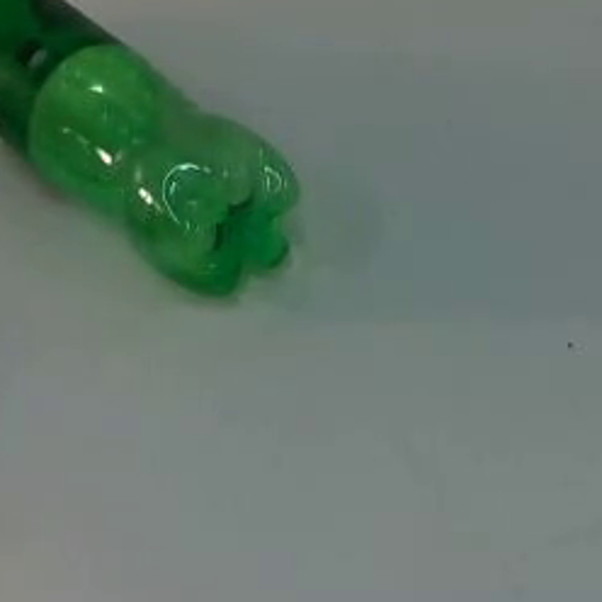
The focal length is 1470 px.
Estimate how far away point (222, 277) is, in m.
0.543
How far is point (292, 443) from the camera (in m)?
0.509
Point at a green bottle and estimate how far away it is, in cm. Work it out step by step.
Pixel: (200, 190)
Opposite edges: (39, 172), (127, 47)
Apparent span = √((127 − 39)² + (172 − 47)²) = 153 px
Actual span ≈ 5.8 cm
Depth = focal length × actual span / apparent span = 1470 × 5.8 / 153 = 55.7 cm
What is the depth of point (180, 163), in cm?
52.5
